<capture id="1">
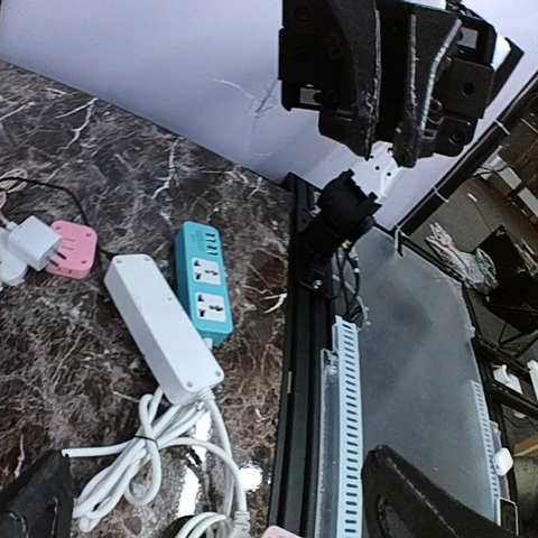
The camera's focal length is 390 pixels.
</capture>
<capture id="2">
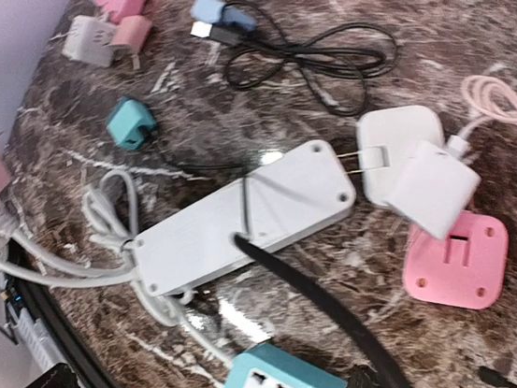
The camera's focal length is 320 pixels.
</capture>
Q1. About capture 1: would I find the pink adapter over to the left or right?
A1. Left.

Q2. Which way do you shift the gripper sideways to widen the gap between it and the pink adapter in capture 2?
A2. Left.

